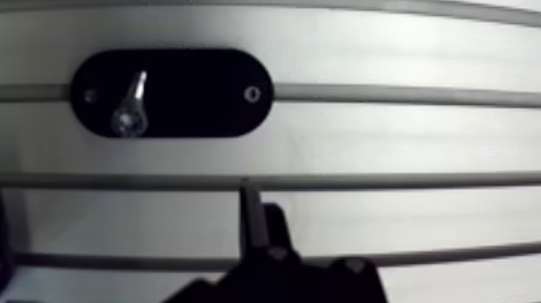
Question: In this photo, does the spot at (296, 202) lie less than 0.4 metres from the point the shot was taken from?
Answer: yes

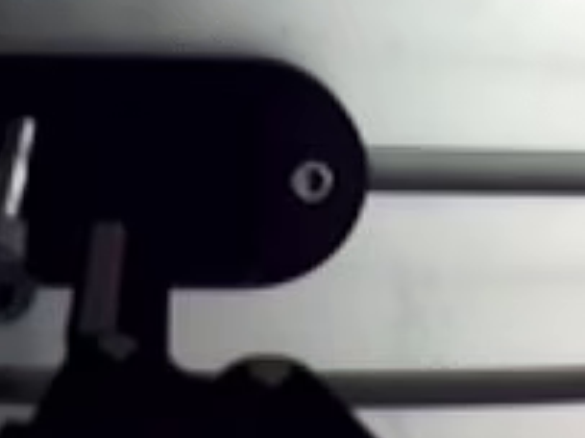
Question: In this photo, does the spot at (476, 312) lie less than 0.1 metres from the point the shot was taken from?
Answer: no

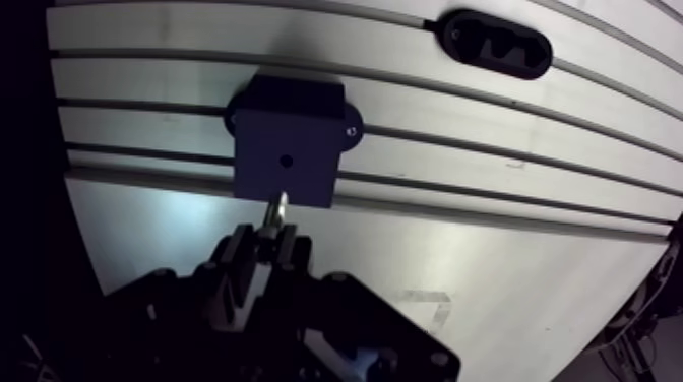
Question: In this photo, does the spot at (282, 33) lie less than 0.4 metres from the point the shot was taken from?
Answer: yes

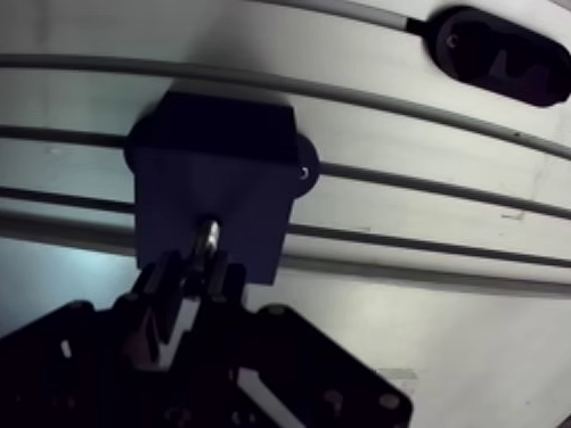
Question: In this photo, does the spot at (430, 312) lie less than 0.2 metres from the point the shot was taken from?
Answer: no

